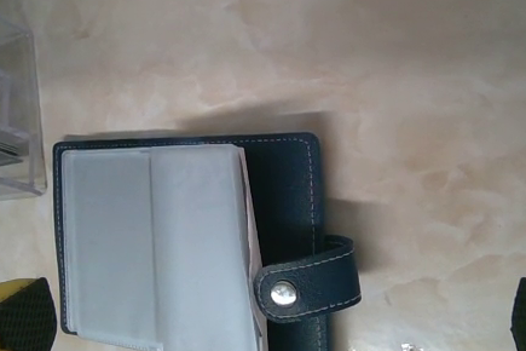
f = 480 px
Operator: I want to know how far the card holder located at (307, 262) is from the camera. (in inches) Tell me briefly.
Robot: Depth: 6.7 inches.
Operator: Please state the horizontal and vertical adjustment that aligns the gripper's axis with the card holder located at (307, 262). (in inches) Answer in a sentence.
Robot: The gripper should go 0.3 inches to the right and 1.8 inches down.
